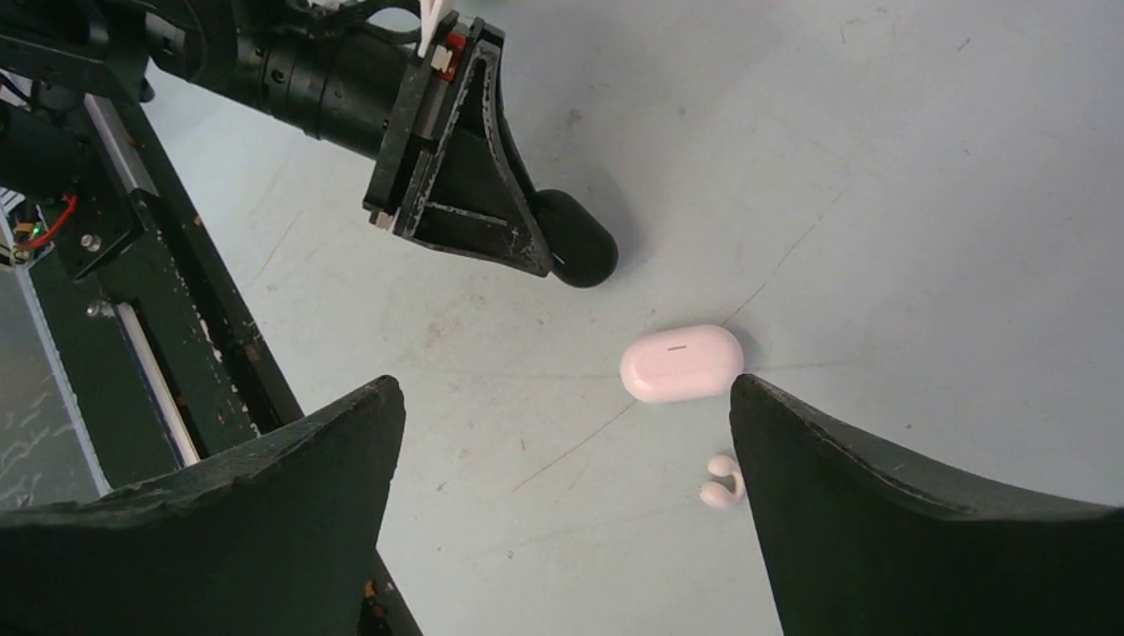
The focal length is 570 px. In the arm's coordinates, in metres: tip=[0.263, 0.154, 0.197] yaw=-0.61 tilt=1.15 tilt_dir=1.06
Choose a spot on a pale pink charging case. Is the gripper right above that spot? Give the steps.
Pale pink charging case: pixel (684, 363)
Going straight down, the gripper lands at: (644, 430)
Offset right in the picture ≈ 0.026 m
Offset up in the picture ≈ 0.033 m
Picture right, in the arm's axes = (cos(yaw), sin(yaw)) = (cos(-0.61), sin(-0.61)) = (0.820, -0.573)
Picture up, in the arm's axes = (-sin(yaw), cos(yaw)) = (0.573, 0.820)
Move = offset right * picture right + offset up * picture up = 0.026 * (0.820, -0.573) + 0.033 * (0.573, 0.820) = (0.040, 0.012) m
Goal = tip + move = (0.263, 0.154) + (0.040, 0.012) = (0.303, 0.166) m
Length of the move = sqrt(0.040^2 + 0.012^2) = 0.042 m
Lined up (within 0.02 m)? 0.042 >= 0.02, so no
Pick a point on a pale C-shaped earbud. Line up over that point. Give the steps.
Pale C-shaped earbud: pixel (716, 496)
Going straight down, the gripper lands at: (644, 430)
Offset right in the picture ≈ 0.037 m
Offset up in the picture ≈ -0.036 m
Picture right, in the arm's axes = (cos(yaw), sin(yaw)) = (cos(-0.61), sin(-0.61)) = (0.820, -0.573)
Picture up, in the arm's axes = (-sin(yaw), cos(yaw)) = (0.573, 0.820)
Move = offset right * picture right + offset up * picture up = 0.037 * (0.820, -0.573) + (-0.036) * (0.573, 0.820) = (0.010, -0.051) m
Goal = tip + move = (0.263, 0.154) + (0.010, -0.051) = (0.273, 0.103) m
Length of the move = sqrt(0.010^2 + (-0.051)^2) = 0.052 m
Already lined up (within 0.02 m)? 0.052 >= 0.02, so no
